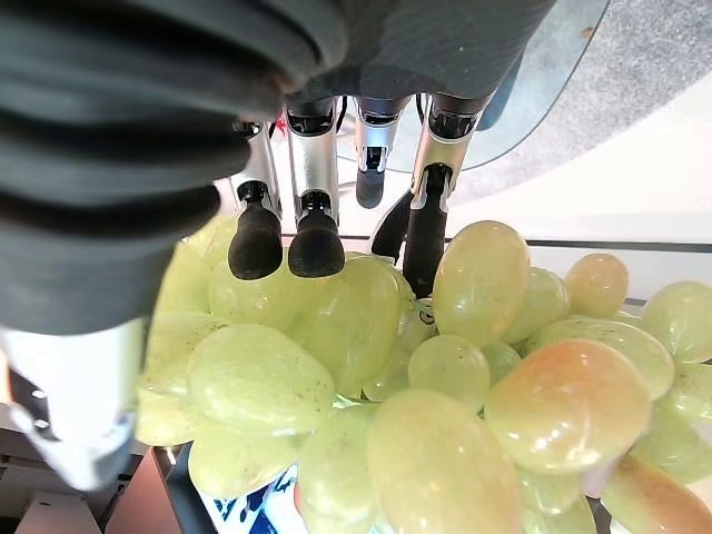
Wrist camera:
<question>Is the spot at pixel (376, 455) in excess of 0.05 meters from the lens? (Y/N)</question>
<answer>Y</answer>
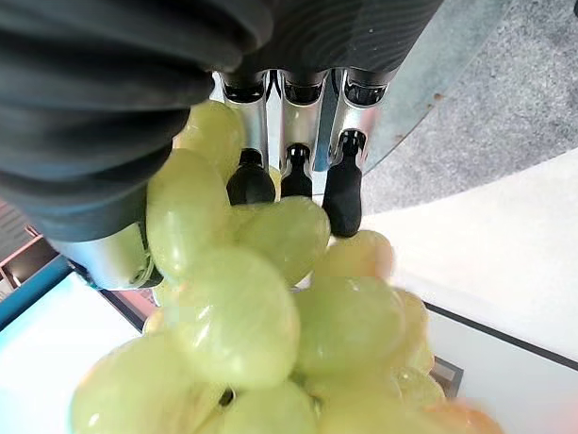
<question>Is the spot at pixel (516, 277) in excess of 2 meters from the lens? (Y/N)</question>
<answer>N</answer>
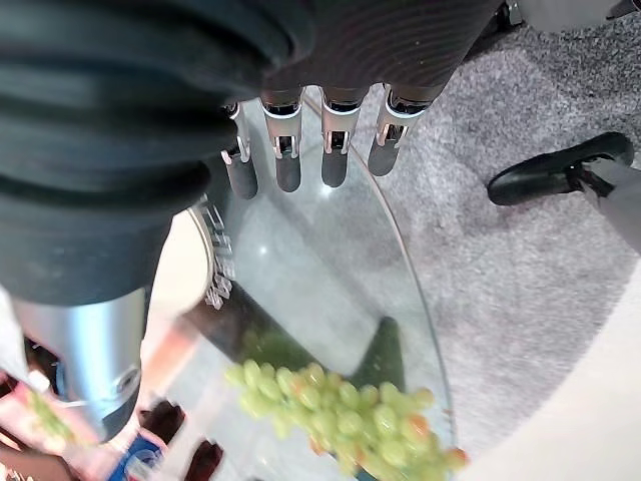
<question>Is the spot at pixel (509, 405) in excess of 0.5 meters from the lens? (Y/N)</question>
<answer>Y</answer>
